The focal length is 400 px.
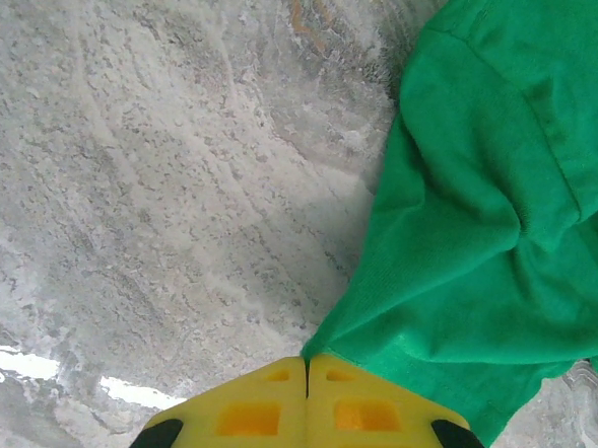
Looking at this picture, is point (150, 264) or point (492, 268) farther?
point (492, 268)

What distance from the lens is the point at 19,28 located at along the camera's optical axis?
0.108 meters

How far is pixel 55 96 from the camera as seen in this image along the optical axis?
0.113 metres

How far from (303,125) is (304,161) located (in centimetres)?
1.3

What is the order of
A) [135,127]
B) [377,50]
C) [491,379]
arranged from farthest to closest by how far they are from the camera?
[491,379], [377,50], [135,127]

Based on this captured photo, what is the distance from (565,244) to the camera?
176mm

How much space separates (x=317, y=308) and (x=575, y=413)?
182 millimetres

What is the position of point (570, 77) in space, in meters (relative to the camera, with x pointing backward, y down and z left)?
(-0.162, -0.060, -0.112)

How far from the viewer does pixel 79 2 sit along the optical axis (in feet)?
0.369

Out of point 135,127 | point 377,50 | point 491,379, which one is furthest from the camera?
point 491,379

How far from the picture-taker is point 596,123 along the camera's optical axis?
0.167 meters

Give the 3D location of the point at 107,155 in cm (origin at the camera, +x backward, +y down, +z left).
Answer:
(-12.0, -2.1, 5.8)

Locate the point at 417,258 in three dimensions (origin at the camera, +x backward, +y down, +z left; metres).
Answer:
(-0.141, 0.012, -0.042)

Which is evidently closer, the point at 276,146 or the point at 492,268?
the point at 276,146

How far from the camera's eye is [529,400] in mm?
193

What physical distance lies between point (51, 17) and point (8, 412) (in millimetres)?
117

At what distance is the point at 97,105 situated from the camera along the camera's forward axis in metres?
0.117

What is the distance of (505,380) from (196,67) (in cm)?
18.4

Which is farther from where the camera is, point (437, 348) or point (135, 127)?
point (437, 348)

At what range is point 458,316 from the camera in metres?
0.158

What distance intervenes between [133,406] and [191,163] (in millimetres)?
84

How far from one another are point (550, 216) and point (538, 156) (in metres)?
0.026

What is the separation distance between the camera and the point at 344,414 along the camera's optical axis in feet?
0.229
